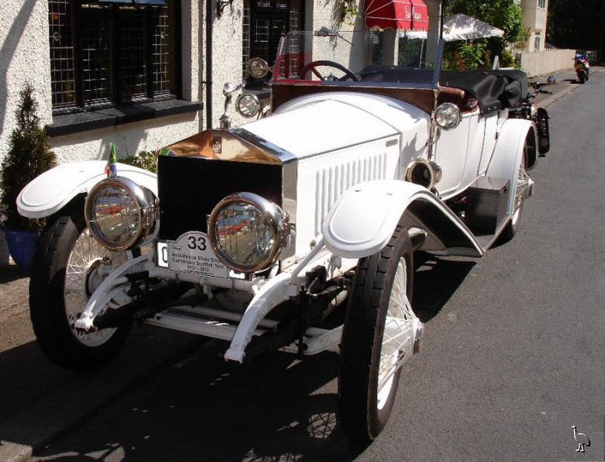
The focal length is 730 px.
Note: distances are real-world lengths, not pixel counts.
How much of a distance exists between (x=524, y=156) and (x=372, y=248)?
430 centimetres

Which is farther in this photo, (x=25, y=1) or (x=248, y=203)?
(x=25, y=1)

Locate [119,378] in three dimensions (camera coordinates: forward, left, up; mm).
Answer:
(4023, 1005, -810)

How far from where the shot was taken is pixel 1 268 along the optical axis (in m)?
5.69

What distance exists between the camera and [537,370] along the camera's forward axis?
13.8 feet

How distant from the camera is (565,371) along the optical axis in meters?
4.18

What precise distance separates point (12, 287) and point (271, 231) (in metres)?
2.84

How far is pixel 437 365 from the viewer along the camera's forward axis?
428 cm

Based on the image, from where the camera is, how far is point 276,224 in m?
3.23

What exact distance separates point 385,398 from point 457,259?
290 cm

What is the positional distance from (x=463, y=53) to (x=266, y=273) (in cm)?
1763

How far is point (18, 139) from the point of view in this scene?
556 cm

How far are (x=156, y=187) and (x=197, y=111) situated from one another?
4.06 m

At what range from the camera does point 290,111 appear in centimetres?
471

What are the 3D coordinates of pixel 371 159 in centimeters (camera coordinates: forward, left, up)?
(433, -41, 42)

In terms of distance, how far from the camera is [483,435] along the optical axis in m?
3.50

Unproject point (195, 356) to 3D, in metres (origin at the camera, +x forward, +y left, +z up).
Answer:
(4.38, 0.64, -0.75)

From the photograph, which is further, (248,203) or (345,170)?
(345,170)

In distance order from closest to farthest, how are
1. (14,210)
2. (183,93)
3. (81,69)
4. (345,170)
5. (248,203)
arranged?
1. (248,203)
2. (345,170)
3. (14,210)
4. (81,69)
5. (183,93)

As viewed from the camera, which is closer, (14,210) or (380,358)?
(380,358)

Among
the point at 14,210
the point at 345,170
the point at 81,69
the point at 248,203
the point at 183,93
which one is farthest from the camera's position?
the point at 183,93

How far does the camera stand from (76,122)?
20.7 ft

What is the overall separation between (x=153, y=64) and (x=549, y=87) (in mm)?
22106
